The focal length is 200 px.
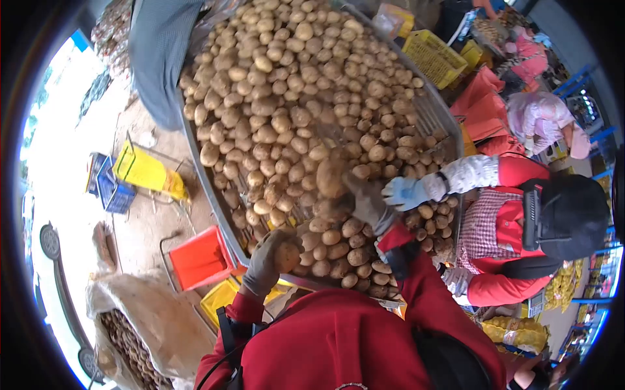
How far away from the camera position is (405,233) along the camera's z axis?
399mm

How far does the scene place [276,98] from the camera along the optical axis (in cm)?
60.6

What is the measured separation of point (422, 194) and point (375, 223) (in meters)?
0.221

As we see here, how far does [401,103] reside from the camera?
627 millimetres

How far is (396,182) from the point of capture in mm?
579

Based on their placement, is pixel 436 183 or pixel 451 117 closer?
pixel 436 183

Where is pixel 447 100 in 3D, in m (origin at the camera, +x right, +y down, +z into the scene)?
(1.579, -1.214, 1.993)

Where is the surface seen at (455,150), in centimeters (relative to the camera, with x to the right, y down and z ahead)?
(56.6, -19.4, 71.6)

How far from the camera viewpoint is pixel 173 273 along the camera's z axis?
614mm

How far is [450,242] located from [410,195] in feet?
1.047

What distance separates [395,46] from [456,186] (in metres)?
0.763

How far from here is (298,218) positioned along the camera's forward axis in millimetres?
636

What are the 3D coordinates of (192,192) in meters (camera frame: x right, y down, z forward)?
(-1.089, -0.022, 1.393)

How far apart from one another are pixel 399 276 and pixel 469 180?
0.375 meters

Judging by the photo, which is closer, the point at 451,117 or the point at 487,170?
the point at 487,170

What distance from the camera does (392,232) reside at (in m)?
0.404

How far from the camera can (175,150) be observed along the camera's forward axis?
140.0 centimetres

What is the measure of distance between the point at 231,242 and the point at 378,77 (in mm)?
784

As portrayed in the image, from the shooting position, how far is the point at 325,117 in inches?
26.20

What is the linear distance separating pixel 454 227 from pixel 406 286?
465 millimetres
